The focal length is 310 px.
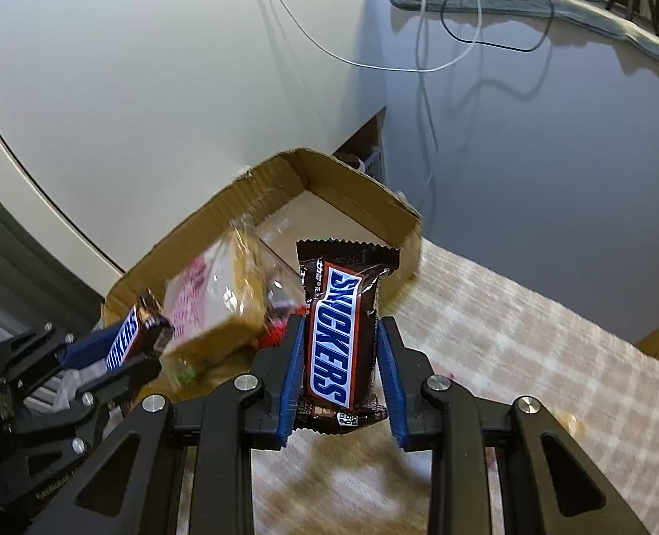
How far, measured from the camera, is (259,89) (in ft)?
1.212

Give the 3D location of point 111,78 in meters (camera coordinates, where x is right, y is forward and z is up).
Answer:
(-0.226, 0.207, 0.187)

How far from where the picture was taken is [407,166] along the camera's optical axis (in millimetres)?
754

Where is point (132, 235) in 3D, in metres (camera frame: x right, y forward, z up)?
(-0.244, 0.323, 0.035)

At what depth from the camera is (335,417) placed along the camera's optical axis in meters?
0.111

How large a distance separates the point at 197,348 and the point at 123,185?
8.55 inches

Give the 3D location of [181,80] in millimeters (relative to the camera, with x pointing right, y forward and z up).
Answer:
(-174, 274, 212)

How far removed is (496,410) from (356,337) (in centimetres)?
5.6

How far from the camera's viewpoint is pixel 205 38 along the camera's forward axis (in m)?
0.265

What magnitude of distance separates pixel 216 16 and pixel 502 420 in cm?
42.9

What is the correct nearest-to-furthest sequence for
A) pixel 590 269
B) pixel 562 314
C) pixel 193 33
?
pixel 562 314, pixel 193 33, pixel 590 269

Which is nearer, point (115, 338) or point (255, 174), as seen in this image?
point (115, 338)

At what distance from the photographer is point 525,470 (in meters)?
0.048

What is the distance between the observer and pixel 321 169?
289 millimetres

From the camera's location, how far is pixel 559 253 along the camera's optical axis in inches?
23.82

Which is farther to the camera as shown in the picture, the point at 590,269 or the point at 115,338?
the point at 590,269

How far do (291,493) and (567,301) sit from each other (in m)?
0.879

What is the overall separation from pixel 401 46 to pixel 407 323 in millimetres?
553

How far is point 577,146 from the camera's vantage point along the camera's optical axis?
1.311 ft

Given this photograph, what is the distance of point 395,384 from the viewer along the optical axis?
0.082 m

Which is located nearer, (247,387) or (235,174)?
(247,387)

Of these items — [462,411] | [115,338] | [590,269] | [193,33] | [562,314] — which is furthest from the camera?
[590,269]

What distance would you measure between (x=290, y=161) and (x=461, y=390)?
27.8 centimetres
